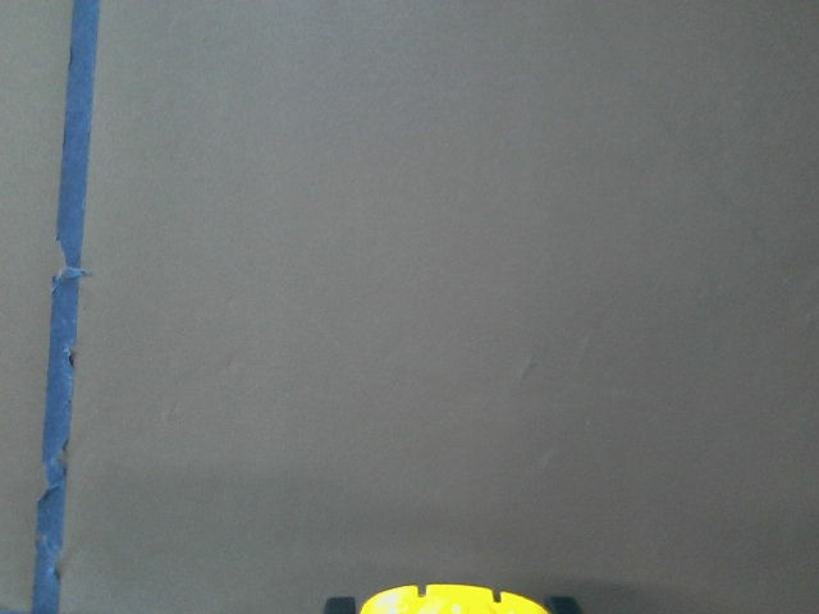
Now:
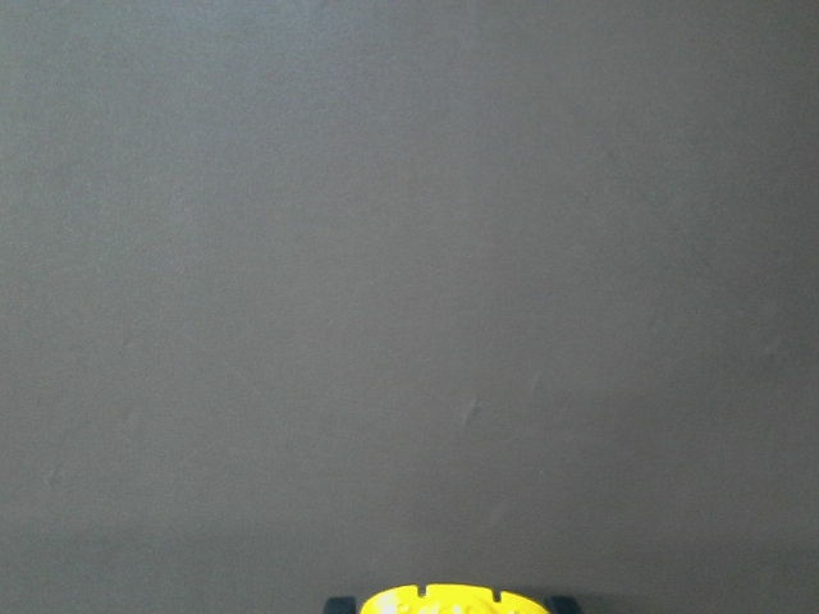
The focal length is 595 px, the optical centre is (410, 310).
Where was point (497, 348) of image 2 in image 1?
[552, 311]
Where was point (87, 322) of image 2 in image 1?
[193, 284]
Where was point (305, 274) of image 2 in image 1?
[379, 242]
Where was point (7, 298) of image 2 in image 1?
[125, 262]
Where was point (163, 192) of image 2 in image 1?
[255, 169]
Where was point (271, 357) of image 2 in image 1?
[350, 316]
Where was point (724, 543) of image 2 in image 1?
[757, 490]
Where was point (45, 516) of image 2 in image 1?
[163, 446]
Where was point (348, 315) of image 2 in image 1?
[418, 279]
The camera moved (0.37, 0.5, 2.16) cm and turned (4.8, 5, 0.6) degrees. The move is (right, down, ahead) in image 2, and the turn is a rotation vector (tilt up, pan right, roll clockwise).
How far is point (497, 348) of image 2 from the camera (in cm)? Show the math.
Same point in image 1: (552, 311)
Lens distortion: small
Without the rotation = (552, 311) rotated by (-4.8, -5, -0.6) degrees = (499, 359)
Disparity in y = 359 - 348 = 11 px
Pixels from centre = 359 - 310 = 49 px
Depth = (focal length * move down - pixels from centre * move ahead) / disparity = (595 * 0.5 - 49 * 2.16) / 11 = (297.5 - 105.84) / 11 = 191.66 / 11 = 17.4 cm
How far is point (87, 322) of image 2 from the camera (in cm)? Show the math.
Same point in image 1: (193, 284)
Lens distortion: small
Without the rotation = (193, 284) rotated by (-4.8, -5, -0.6) degrees = (132, 337)
Disparity in x = 132 - 87 = 45 px
Pixels from centre = 132 - 410 = -278 px
Depth = (focal length * move right - pixels from centre * move ahead) / disparity = (595 * 0.37 - (-278) * 2.16) / 45 = (220.15 - (-600.48)) / 45 = 820.63 / 45 = 18.2 cm
